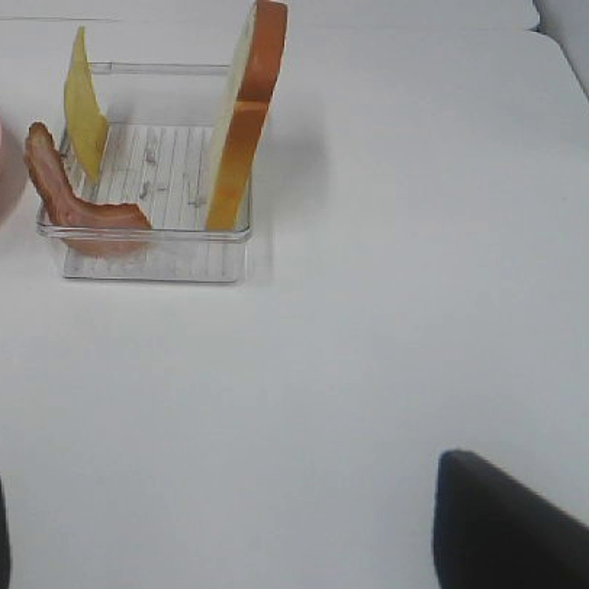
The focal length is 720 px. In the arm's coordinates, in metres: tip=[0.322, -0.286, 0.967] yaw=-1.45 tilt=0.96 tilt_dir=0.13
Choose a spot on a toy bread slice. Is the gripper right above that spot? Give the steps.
Toy bread slice: pixel (254, 68)
Spot straight below the gripper: below the picture
Error right in the picture: about 0.029 m
Error up in the picture: about 0.307 m
Picture right, in the arm's axes = (cos(yaw), sin(yaw)) = (cos(-1.45), sin(-1.45)) = (0.121, -0.993)
Picture up, in the arm's axes = (-sin(yaw), cos(yaw)) = (0.993, 0.121)
Move = error right * picture right + error up * picture up = 0.029 * (0.121, -0.993) + 0.307 * (0.993, 0.121) = (0.308, 0.008) m
New position = tip + move = (0.322, -0.286) + (0.308, 0.008) = (0.630, -0.278) m
Distance to move = sqrt(0.308^2 + 0.008^2) = 0.308 m
Lined up (within 0.02 m)? 0.308 >= 0.02, so no
